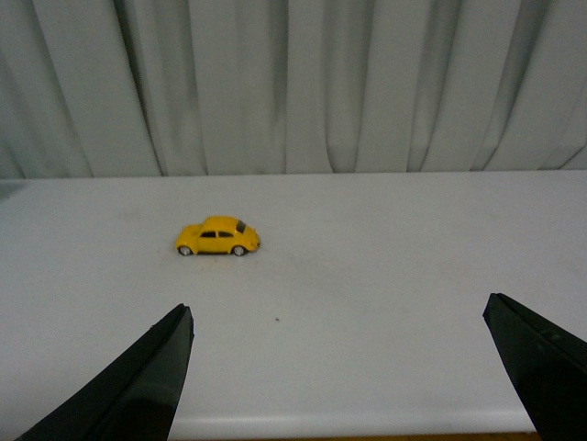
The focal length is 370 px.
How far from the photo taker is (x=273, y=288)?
1.582ft

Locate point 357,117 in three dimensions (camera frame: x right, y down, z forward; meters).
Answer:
(0.113, -0.192, 0.650)

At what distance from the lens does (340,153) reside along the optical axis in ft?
2.252

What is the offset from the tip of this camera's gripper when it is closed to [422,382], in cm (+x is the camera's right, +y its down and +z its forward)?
(12.2, 13.6, 26.5)

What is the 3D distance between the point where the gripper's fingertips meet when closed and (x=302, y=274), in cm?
41.0

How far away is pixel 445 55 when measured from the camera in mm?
595

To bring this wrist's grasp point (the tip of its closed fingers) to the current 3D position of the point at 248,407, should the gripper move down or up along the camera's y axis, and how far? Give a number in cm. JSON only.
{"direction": "down", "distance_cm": 15.1}

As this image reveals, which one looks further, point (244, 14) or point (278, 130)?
point (278, 130)

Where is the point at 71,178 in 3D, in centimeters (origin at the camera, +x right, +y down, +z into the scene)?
(-43.0, -8.9, 69.9)

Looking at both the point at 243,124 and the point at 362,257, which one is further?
the point at 243,124

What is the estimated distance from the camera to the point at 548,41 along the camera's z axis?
57.2 cm

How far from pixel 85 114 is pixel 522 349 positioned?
2.331 feet

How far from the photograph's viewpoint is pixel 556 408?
0.250 feet

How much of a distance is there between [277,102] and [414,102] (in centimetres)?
23.5

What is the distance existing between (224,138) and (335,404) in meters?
0.477

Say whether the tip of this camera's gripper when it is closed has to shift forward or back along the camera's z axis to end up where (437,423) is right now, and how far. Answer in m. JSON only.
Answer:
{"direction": "forward", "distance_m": 0.230}

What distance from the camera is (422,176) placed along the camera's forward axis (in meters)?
0.747

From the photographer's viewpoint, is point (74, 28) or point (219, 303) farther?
point (74, 28)

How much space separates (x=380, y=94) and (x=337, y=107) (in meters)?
0.075

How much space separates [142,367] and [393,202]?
667mm

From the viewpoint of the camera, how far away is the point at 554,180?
0.785 m

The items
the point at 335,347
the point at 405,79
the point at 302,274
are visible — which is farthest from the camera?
the point at 405,79

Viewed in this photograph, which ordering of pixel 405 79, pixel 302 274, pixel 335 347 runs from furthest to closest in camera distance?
pixel 405 79
pixel 302 274
pixel 335 347

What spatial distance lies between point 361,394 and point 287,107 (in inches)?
18.05

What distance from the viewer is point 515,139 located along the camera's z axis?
67.1cm

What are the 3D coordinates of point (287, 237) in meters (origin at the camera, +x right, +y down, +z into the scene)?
(-0.010, 0.021, 0.603)

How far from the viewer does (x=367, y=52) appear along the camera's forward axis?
0.588 m
